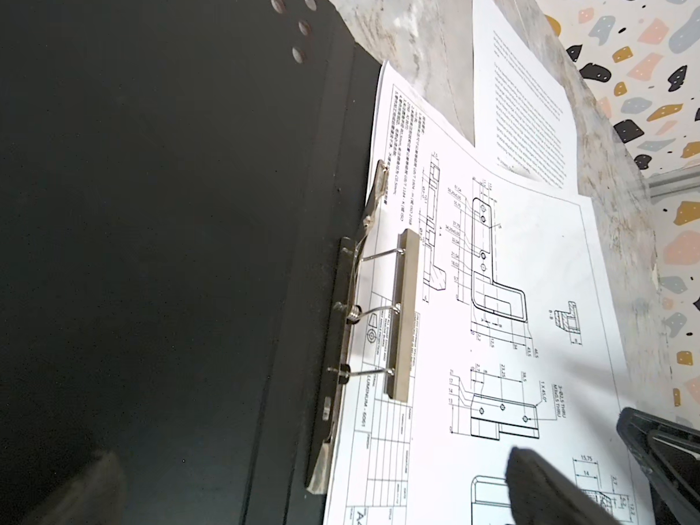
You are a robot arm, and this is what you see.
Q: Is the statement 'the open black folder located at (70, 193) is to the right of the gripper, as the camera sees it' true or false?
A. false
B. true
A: A
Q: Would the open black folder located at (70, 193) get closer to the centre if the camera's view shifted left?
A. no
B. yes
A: B
